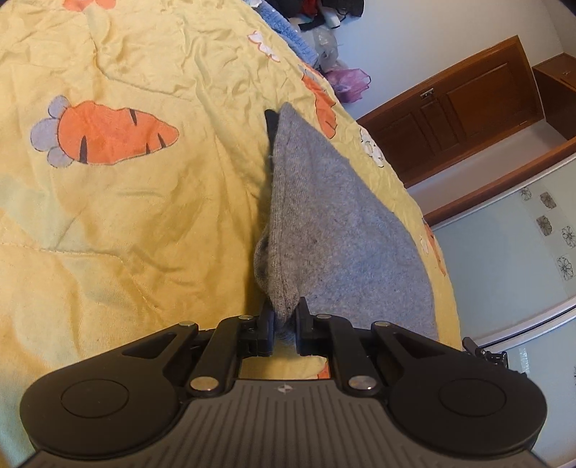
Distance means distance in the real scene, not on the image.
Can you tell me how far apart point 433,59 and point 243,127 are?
2.322m

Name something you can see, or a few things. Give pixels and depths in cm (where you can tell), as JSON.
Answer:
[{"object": "yellow quilt", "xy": [126, 216], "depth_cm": 12.0}, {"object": "wooden door", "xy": [468, 104], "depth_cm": 175.7}, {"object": "patterned wardrobe panel", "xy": [522, 252]}, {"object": "small grey knit garment", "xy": [324, 230]}]

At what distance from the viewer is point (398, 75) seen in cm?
177.3

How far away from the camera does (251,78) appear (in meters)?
0.269

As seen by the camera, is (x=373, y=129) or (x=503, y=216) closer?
(x=503, y=216)

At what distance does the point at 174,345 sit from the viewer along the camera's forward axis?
76 mm

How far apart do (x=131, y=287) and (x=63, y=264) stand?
0.114ft

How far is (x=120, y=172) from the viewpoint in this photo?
0.404 feet

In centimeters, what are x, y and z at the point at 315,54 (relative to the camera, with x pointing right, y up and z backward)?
(9.0, 51.6, -61.2)

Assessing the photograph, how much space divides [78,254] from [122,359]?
0.203 ft

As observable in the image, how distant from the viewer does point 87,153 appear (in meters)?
0.109

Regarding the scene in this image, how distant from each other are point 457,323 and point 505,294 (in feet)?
1.707

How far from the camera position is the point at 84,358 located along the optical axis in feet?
0.267

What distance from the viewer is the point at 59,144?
0.316 feet

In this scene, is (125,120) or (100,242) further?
(125,120)

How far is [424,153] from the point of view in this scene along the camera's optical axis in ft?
7.336

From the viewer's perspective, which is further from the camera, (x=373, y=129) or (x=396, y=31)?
(x=373, y=129)

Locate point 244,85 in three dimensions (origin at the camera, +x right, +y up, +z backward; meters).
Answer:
(-0.041, 0.167, -0.252)
